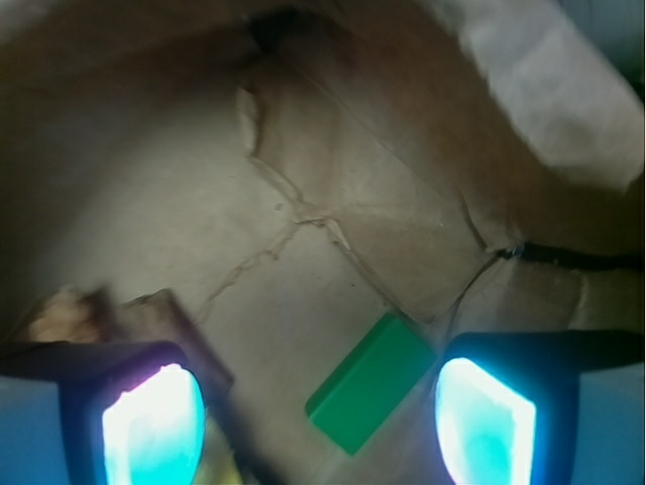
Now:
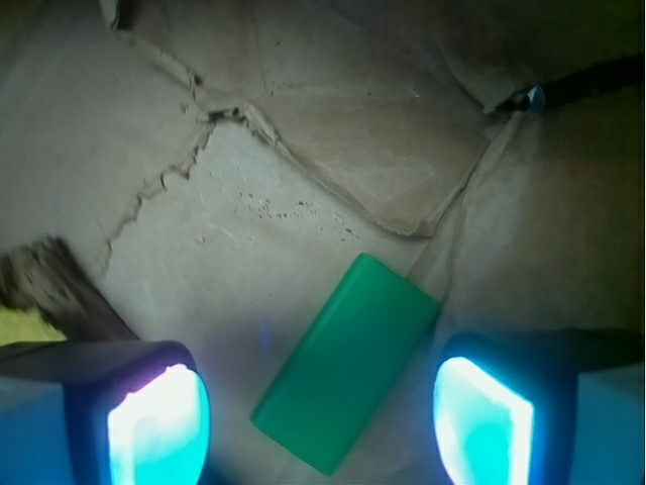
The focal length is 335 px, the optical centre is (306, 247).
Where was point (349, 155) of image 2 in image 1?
[392, 263]
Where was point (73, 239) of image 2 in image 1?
[184, 294]
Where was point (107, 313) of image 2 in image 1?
[206, 350]
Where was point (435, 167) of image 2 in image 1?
[446, 278]
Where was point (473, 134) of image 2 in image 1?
[474, 259]
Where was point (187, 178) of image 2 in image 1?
[276, 260]
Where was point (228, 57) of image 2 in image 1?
[318, 176]
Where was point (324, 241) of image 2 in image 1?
[364, 318]
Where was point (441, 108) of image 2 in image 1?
[456, 237]
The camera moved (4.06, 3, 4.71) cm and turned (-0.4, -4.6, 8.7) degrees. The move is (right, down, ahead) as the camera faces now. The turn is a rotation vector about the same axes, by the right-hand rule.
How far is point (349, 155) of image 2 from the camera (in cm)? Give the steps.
Match in image 1: (392, 263)
Lens distortion: small
With the camera's turn undone = (392, 263) rotated by (0.4, 4.6, -8.7) degrees = (423, 245)
Shift in y = 245 − 155 = 90 px
Pixels from centre = 245 − 247 = -2 px
Depth = (focal length × move down − pixels from centre × move ahead) ÷ shift = (335 × 3 − (-2) × 4.71) ÷ 90 = (1005 − (-9.42)) ÷ 90 = 1014.42 ÷ 90 = 11.3 cm
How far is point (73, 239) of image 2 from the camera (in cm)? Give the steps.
Match in image 1: (184, 294)
Lens distortion: too large to triangulate
Estimated depth ≈ 11.2 cm
